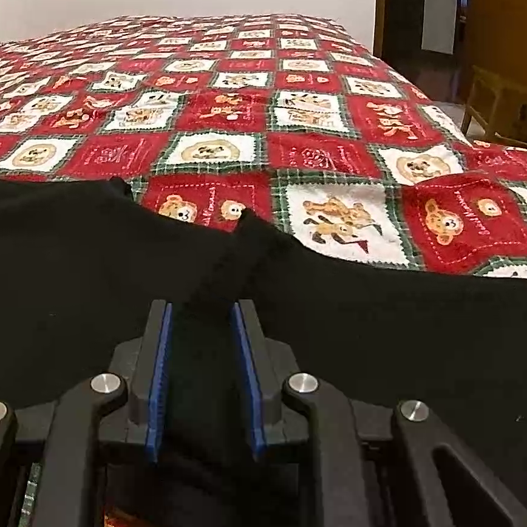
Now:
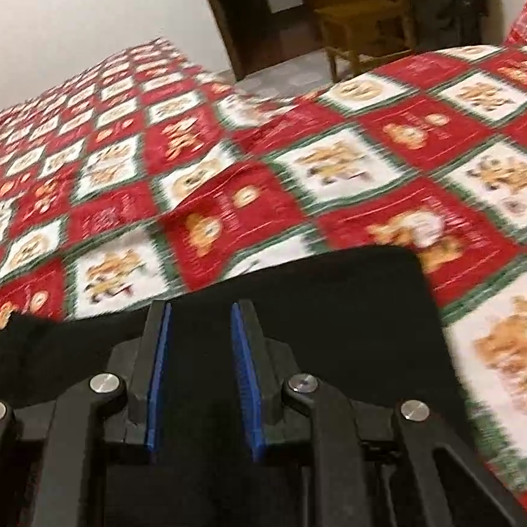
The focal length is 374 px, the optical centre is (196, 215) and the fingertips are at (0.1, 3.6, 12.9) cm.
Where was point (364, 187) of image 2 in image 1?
out of view
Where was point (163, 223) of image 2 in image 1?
[402, 193]
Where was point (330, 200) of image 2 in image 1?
out of view
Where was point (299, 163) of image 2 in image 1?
out of view
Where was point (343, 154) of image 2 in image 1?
out of view
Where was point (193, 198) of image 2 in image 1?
[434, 184]
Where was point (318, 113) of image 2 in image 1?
out of view
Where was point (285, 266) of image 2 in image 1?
out of view
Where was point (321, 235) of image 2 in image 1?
out of view
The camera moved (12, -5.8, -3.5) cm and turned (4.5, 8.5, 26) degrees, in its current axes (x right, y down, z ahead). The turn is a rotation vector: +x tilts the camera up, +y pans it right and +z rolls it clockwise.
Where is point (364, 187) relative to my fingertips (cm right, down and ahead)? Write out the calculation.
Match in image 1: out of view, so can't triangulate
Depth by eye ≈ 23.6 cm
Right of the camera ≈ 11.4 cm
Down from the camera ≈ -1.9 cm
From the fingertips = (right, down, depth) − fingertips = (11.4, -1.9, 23.6) − (0.1, 3.6, 12.9) = (11.3, -5.5, 10.7) cm
Is that point where the fingertips would close? no
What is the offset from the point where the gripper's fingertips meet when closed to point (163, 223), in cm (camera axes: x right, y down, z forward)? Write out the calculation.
Match in image 1: (402, 193)
Lens distortion: too large to triangulate
Depth by eye ≈ 29.1 cm
Right of the camera = (x − centre x) × depth ÷ focal length = (163 − 196) × 29.1 ÷ 374 = -2.6 cm
Down from the camera = (y − centre y) × depth ÷ focal length = (223 − 215) × 29.1 ÷ 374 = 0.6 cm
From the fingertips = (right, down, depth) − fingertips = (-2.6, 0.6, 29.1) − (0.1, 3.6, 12.9) = (-2.7, -3.0, 16.2) cm
Is that point where the fingertips would close? no
